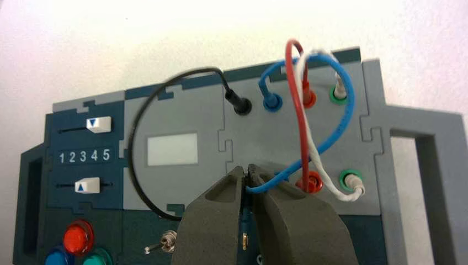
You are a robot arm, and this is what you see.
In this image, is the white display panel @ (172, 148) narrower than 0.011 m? nope
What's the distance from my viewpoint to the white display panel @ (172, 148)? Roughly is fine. 8 in
